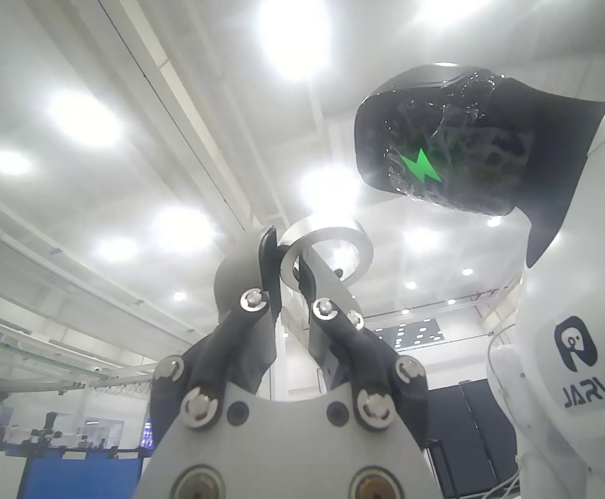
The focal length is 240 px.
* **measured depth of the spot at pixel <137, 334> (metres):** 4.93
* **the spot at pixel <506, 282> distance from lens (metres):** 6.64
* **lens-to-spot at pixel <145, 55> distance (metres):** 2.86
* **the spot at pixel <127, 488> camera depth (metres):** 2.29
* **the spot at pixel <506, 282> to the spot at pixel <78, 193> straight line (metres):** 9.89
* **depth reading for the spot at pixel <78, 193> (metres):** 3.30
